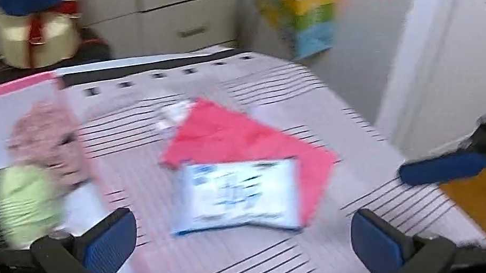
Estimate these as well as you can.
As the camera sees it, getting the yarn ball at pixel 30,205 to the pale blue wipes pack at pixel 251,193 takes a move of 19.8 cm to the right, 0.2 cm up and 8.8 cm forward.
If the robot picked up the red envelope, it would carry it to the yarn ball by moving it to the left in the frame.
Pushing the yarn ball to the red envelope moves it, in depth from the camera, farther
